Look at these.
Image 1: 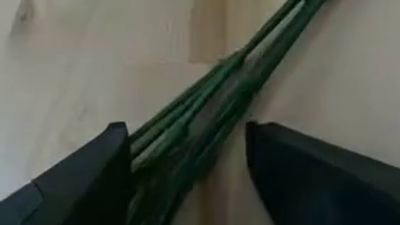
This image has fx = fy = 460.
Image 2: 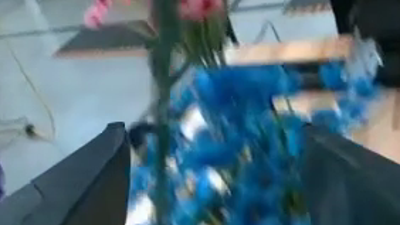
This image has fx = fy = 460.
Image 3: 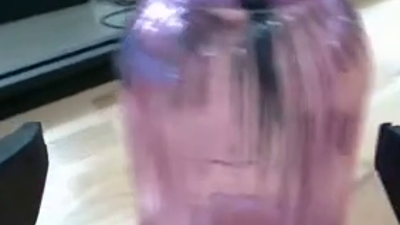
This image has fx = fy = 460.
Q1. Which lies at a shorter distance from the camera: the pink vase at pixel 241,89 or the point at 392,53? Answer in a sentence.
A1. Of the pink vase at pixel 241,89 and the point at 392,53, the one in front from the camera's view is the pink vase at pixel 241,89.

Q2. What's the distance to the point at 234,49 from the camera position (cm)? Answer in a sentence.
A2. The range from the camera to the point at 234,49 is 9.2 cm.

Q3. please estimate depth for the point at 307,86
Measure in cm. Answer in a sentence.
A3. The point at 307,86 is at a depth of 9.5 cm.

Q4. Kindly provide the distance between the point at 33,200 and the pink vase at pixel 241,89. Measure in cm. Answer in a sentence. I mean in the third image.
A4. Measured in 3D, the distance from the point at 33,200 to the pink vase at pixel 241,89 is 4.9 cm.

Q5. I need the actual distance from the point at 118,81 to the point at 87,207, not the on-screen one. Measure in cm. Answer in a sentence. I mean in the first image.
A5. Measured point to point, the point at 118,81 and the point at 87,207 are 6.5 cm apart.

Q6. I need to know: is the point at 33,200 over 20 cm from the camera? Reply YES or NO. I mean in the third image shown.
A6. NO

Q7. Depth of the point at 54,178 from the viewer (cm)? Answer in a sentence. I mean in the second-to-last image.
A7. The point at 54,178 has a depth from the camera of 7.6 cm.

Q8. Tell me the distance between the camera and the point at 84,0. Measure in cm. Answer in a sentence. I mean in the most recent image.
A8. The camera is separated from the point at 84,0 by 248.8 cm.

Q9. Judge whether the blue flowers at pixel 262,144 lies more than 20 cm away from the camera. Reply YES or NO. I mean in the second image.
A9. YES

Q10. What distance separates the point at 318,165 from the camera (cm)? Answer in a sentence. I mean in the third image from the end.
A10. The estimated depth of the point at 318,165 from the camera is 9.1 cm.

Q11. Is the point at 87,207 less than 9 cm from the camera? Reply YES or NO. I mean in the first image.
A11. YES

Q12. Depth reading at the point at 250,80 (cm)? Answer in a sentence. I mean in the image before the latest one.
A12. The camera's distance to the point at 250,80 comes out to 29.0 cm.

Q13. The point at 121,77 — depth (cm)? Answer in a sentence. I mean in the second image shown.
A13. The distance from the camera to the point at 121,77 is 305.2 cm.

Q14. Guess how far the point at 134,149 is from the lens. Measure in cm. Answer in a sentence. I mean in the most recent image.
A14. The point at 134,149 sits 11.9 cm from the camera.

